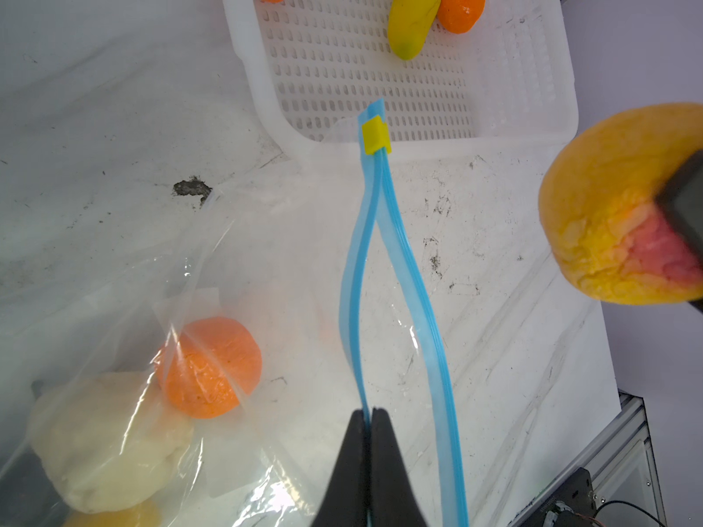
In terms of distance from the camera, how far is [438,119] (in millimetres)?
358

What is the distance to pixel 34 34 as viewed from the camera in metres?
0.221

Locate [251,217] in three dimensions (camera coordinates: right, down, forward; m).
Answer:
(-0.087, -0.038, 0.269)

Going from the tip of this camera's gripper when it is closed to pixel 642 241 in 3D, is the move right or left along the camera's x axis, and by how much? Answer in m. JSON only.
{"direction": "right", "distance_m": 0.081}

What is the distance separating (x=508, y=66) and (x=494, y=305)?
11.11 inches

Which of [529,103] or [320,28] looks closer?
[320,28]

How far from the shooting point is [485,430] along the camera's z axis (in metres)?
0.364

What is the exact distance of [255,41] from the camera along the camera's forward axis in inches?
6.84

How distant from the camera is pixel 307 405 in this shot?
27.8cm

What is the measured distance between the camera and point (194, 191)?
253mm

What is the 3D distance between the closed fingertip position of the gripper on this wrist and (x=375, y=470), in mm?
25

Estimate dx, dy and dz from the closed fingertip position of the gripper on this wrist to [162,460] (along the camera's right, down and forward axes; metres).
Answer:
(-0.124, 0.066, 0.102)

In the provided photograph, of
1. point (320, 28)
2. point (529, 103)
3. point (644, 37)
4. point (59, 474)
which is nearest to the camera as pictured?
point (59, 474)

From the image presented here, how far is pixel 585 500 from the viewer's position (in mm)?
424

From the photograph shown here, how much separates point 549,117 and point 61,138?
447 millimetres

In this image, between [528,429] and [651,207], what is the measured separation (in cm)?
42.4

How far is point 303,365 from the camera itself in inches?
10.99

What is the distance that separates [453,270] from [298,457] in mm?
249

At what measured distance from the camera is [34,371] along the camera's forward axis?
0.686ft

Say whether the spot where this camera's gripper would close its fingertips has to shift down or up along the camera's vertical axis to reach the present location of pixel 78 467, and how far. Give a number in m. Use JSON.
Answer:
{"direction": "down", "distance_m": 0.055}

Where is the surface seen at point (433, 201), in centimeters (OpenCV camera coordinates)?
(10.2, -7.1, 35.6)

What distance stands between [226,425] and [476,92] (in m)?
0.452

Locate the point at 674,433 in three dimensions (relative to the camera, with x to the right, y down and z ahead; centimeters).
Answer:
(58.8, 28.9, 50.0)

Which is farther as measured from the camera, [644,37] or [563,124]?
[644,37]

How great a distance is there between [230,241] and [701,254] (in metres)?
0.273

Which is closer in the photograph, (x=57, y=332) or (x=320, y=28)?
(x=57, y=332)

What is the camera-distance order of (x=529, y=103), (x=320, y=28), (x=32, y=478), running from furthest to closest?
(x=529, y=103), (x=320, y=28), (x=32, y=478)
